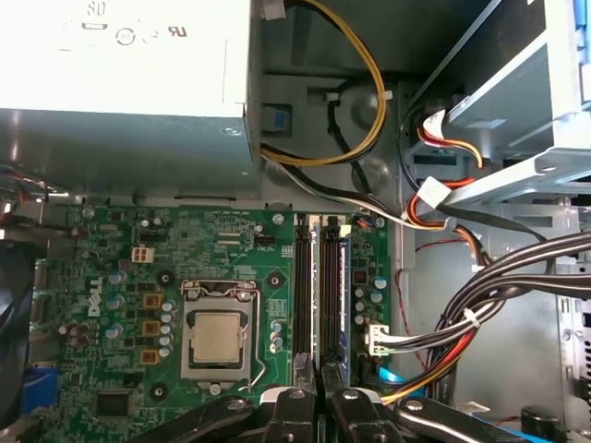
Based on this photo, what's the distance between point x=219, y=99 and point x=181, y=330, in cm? 17.6 cm
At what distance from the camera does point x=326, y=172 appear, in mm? 279 mm
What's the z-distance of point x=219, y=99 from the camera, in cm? 12.1 cm
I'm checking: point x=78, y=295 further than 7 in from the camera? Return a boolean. true
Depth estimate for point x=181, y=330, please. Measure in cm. 24.6 cm
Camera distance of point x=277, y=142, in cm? 27.9 cm
